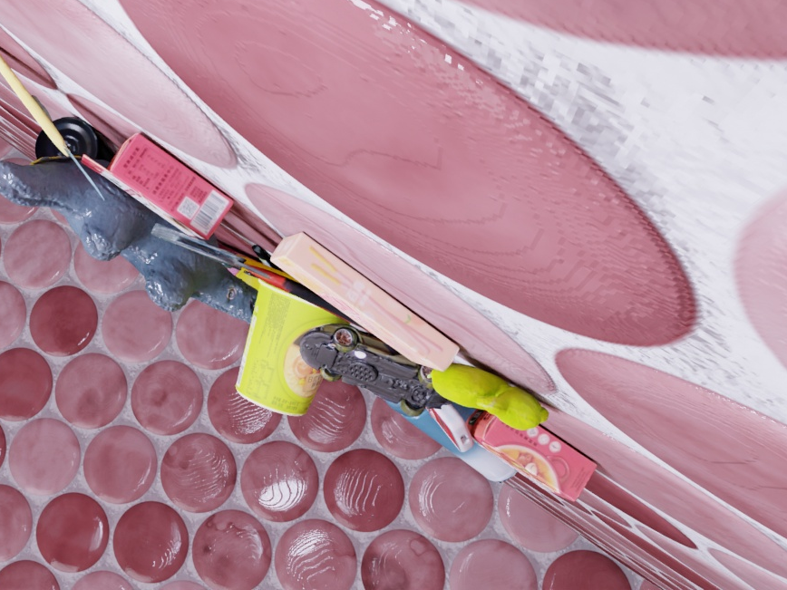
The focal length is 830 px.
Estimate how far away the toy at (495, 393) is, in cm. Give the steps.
Opposite edges: (432, 370), (546, 419)
Actual size across the line of sight ≈ 9.9 cm
Size in pixels = √((546 − 432)² + (419 − 370)²) = 124 px
Depth = focal length × actual size ÷ size in pixels = 830 × 9.9 ÷ 124 = 66.3 cm
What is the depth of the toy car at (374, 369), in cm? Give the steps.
Opposite edges: (300, 336), (452, 403)
Actual size across the line of sight ≈ 15.9 cm
Size in pixels = √((452 − 300)² + (403 − 336)²) = 166 px
Depth = focal length × actual size ÷ size in pixels = 830 × 15.9 ÷ 166 = 79.5 cm
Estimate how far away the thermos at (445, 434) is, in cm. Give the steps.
Opposite edges: (386, 400), (500, 482)
Actual size across the line of sight ≈ 16.9 cm
Size in pixels = √((500 − 386)² + (482 − 400)²) = 140 px
Depth = focal length × actual size ÷ size in pixels = 830 × 16.9 ÷ 140 = 100.2 cm
